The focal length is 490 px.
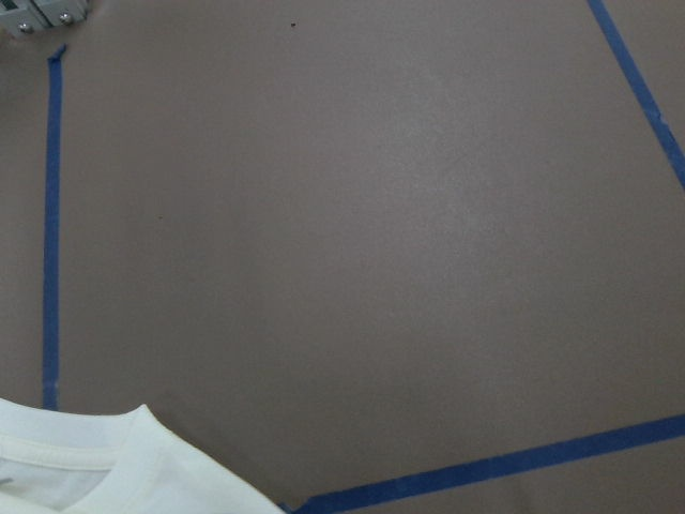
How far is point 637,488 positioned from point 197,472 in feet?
0.731

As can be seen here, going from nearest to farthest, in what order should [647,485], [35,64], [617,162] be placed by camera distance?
[647,485]
[617,162]
[35,64]

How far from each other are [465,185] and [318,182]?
0.093 metres

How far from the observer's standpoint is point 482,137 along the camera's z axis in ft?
1.056

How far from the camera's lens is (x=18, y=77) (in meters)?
0.379

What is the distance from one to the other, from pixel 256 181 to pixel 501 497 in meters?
0.232

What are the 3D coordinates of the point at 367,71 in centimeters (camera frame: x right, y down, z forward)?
(1.7, -13.0, 35.0)

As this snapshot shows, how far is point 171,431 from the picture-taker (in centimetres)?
27.3

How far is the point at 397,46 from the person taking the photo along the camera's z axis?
1.167ft

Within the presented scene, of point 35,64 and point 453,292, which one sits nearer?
point 453,292

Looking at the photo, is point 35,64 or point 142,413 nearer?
point 142,413

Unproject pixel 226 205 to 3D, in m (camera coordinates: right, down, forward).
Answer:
(-0.076, -0.033, 0.322)

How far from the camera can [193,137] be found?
34.4 centimetres

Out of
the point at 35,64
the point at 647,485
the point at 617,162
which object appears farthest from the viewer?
the point at 35,64

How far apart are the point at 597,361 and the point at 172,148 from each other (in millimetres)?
296

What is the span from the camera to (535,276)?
28.5 centimetres

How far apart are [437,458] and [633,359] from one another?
11.8cm

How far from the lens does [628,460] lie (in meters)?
0.247

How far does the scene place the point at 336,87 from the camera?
0.348 metres

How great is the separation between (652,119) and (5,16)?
46.6cm

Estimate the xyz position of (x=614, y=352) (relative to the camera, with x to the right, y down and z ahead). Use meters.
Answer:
(0.146, 0.052, 0.266)

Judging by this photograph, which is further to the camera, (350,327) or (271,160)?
(271,160)

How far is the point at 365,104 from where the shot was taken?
13.39 inches
